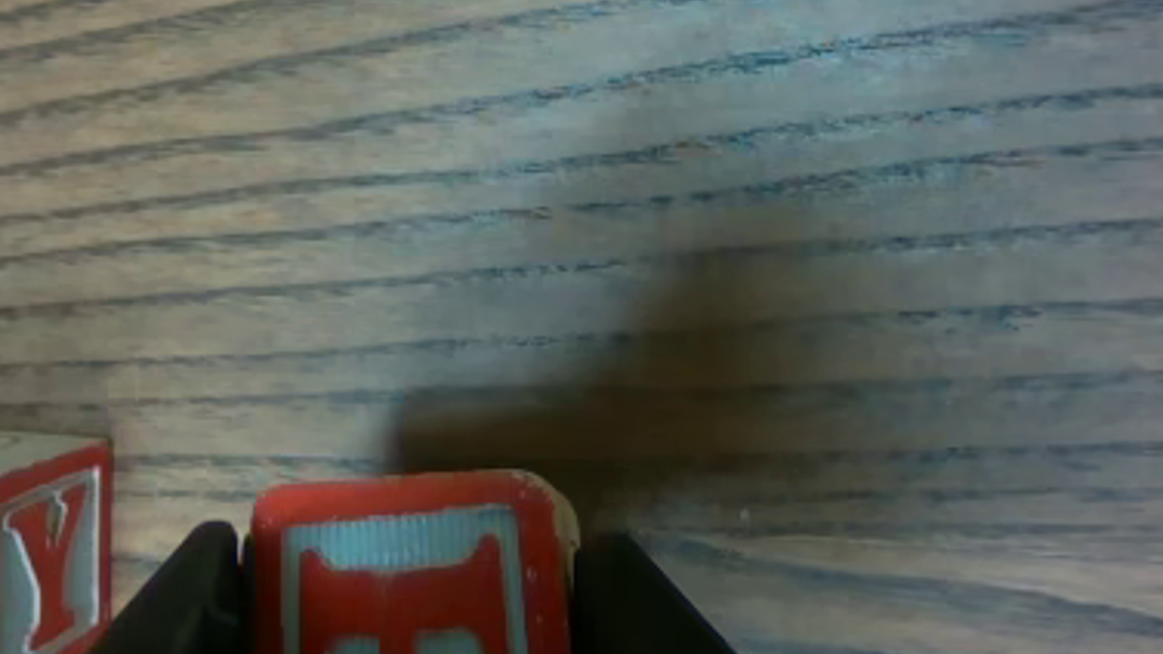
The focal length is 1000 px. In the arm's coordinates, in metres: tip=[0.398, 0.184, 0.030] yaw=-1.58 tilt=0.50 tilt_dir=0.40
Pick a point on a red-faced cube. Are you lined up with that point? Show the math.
Red-faced cube: pixel (408, 562)
Where the gripper would land: (442, 582)
Gap right in the picture: about 0.000 m
Gap up in the picture: about 0.007 m
Picture right, in the arm's axes = (cos(yaw), sin(yaw)) = (cos(-1.58), sin(-1.58)) = (-0.009, -1.000)
Picture up, in the arm's axes = (-sin(yaw), cos(yaw)) = (1.000, -0.009)
Move = gap right * picture right + gap up * picture up = 0.000 * (-0.009, -1.000) + 0.007 * (1.000, -0.009) = (0.007, 0.000) m
Goal = tip + move = (0.398, 0.184) + (0.007, 0.000) = (0.405, 0.184) m
Distance to move = sqrt(0.007^2 + 0.000^2) = 0.007 m
Lined up (within 0.02 m)? 0.007 < 0.02, so yes
